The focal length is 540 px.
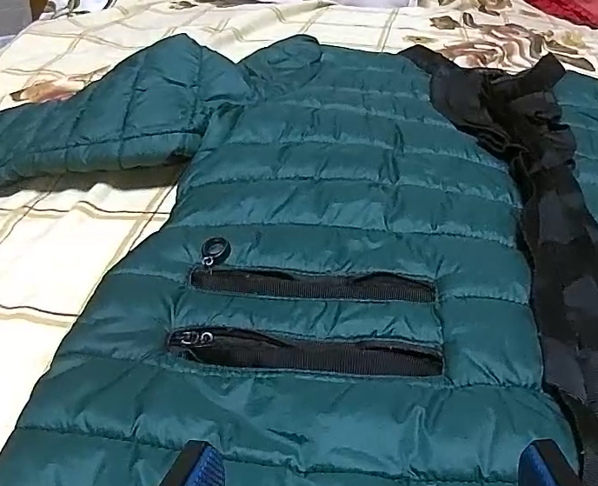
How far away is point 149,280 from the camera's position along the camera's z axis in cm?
24.8

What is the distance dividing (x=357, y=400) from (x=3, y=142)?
0.380 meters

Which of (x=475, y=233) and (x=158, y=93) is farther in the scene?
(x=158, y=93)

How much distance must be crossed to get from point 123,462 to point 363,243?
0.156 meters

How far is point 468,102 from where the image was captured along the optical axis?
0.425 metres

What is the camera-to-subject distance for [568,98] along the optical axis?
45.4 cm

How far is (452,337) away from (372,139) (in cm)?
18.8

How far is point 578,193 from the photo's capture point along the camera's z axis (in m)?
0.310

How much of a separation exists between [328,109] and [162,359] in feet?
0.806

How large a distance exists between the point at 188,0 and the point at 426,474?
3.004 ft

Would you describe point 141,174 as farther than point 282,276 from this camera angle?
Yes

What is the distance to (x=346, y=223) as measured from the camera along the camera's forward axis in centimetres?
28.2

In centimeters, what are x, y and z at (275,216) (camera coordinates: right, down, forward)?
(-1.3, -1.5, 28.9)

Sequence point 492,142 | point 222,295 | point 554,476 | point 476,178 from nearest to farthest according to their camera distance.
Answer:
point 554,476 → point 222,295 → point 476,178 → point 492,142

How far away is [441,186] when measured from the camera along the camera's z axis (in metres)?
0.315

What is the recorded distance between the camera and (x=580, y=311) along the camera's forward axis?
0.753 ft

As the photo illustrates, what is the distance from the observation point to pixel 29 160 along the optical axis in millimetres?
366

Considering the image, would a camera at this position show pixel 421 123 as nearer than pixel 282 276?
No

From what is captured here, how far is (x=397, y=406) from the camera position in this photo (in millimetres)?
178

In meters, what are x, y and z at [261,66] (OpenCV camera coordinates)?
(-0.038, -0.165, 0.481)

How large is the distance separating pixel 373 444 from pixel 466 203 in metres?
0.173

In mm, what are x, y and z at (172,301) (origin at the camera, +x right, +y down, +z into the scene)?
(-58, 25, 238)

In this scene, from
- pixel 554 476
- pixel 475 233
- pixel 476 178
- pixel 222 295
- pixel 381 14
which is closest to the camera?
pixel 554 476
